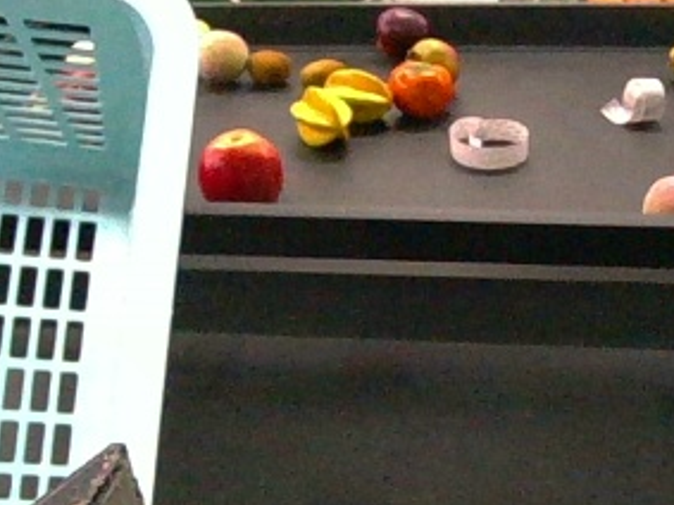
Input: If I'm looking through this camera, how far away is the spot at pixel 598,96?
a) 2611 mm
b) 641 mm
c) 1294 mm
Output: c)
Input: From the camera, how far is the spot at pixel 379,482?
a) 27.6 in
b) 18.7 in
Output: a)
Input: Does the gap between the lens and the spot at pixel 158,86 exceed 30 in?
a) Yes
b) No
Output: b)
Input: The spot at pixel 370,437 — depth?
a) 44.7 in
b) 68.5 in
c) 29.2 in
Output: c)
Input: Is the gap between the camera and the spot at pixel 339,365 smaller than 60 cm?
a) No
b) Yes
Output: a)
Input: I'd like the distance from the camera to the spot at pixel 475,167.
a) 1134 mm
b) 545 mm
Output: a)
